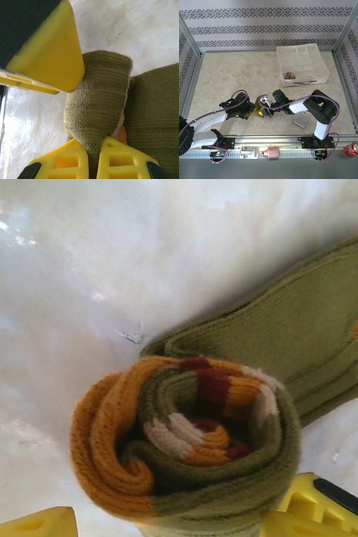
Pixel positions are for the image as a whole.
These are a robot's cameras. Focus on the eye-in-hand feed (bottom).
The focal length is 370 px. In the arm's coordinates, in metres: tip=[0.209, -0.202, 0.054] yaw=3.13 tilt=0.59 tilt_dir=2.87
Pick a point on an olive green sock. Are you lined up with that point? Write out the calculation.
Olive green sock: at (312, 325)
Going straight down, the gripper lands at: (100, 435)
Offset right in the picture ≈ 0.082 m
Offset up in the picture ≈ 0.025 m
Picture right, in the arm's axes = (cos(yaw), sin(yaw)) = (cos(3.13), sin(3.13)) = (-1.000, 0.012)
Picture up, in the arm's axes = (-sin(yaw), cos(yaw)) = (-0.012, -1.000)
Move = offset right · picture right + offset up · picture up = 0.082 · (-1.000, 0.012) + 0.025 · (-0.012, -1.000) = (-0.082, -0.024) m
Goal = tip + move = (0.209, -0.202) + (-0.082, -0.024) = (0.127, -0.226) m
Length of the move = √((-0.082)² + (-0.024)²) = 0.085 m
Lined up (within 0.02 m)? 0.085 ≥ 0.02, so no
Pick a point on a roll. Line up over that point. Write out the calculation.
Roll: at (190, 437)
Going straight down, the gripper lands at: (100, 435)
Offset right in the picture ≈ 0.007 m
Offset up in the picture ≈ 0.025 m
Picture right, in the arm's axes = (cos(yaw), sin(yaw)) = (cos(3.13), sin(3.13)) = (-1.000, 0.012)
Picture up, in the arm's axes = (-sin(yaw), cos(yaw)) = (-0.012, -1.000)
Move = offset right · picture right + offset up · picture up = 0.007 · (-1.000, 0.012) + 0.025 · (-0.012, -1.000) = (-0.007, -0.025) m
Goal = tip + move = (0.209, -0.202) + (-0.007, -0.025) = (0.202, -0.227) m
Length of the move = √((-0.007)² + (-0.025)²) = 0.026 m
Lined up before the move (within 0.02 m)? 0.026 ≥ 0.02, so no
